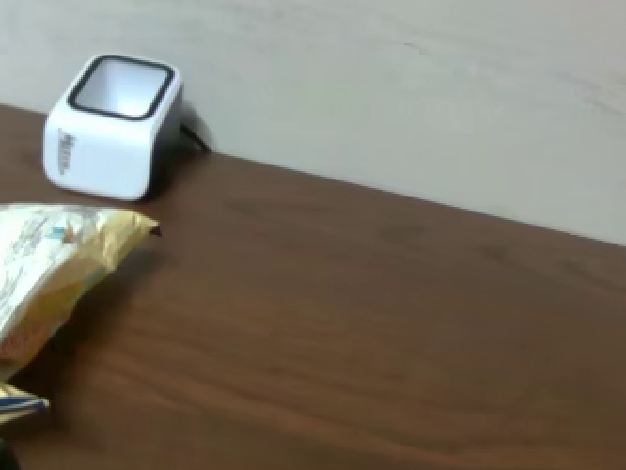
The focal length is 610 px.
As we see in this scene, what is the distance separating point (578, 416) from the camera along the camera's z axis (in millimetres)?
369

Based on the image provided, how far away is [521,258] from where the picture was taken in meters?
0.55

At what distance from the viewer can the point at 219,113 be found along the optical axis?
620 millimetres

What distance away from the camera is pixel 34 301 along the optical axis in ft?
0.96

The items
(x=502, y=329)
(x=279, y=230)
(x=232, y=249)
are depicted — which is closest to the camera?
(x=502, y=329)

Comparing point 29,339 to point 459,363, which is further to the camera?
point 459,363

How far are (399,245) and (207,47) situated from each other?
0.26m

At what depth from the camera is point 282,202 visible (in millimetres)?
564

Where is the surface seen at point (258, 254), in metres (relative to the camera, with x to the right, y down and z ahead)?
(-0.042, 0.016, 0.475)

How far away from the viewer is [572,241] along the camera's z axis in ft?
1.96

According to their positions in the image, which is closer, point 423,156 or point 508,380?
point 508,380

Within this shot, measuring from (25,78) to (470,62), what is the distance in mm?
445

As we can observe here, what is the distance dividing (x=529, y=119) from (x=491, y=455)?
0.35m

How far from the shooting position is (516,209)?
0.61 m

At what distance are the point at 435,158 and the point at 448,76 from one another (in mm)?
80

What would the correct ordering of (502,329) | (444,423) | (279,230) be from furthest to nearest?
(279,230) → (502,329) → (444,423)

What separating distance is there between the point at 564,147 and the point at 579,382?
0.26 metres

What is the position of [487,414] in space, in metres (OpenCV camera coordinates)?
(0.104, 0.107, 0.357)

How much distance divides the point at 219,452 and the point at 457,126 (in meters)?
0.40

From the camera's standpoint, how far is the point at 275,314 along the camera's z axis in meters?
0.41

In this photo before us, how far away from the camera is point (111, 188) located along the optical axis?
0.50 m

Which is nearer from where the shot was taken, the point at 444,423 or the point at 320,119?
the point at 444,423

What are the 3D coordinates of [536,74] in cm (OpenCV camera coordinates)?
(20.2, -14.5, 55.4)
